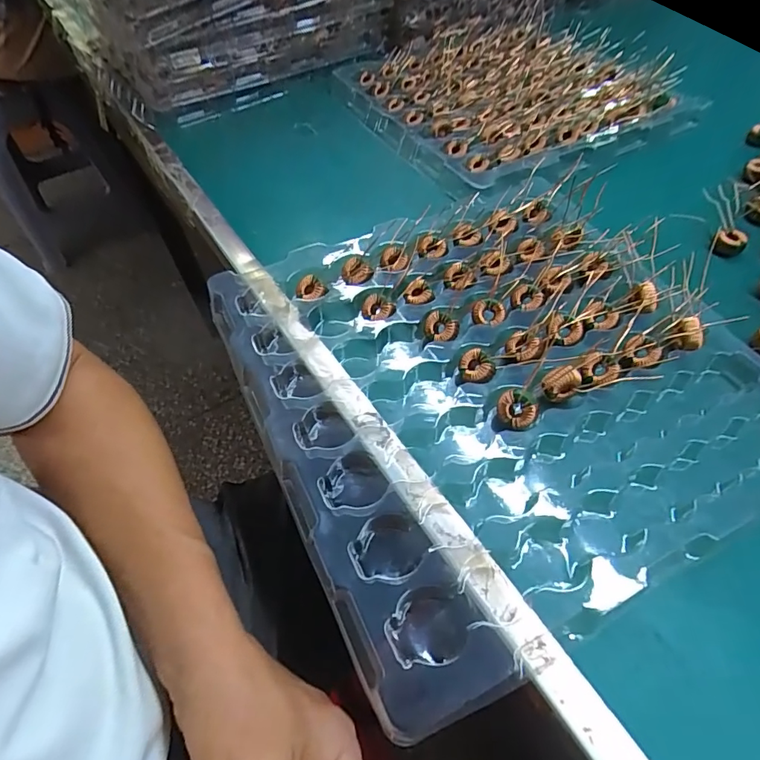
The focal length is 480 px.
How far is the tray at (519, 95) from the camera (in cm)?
53.0
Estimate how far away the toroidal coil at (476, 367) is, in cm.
28.7
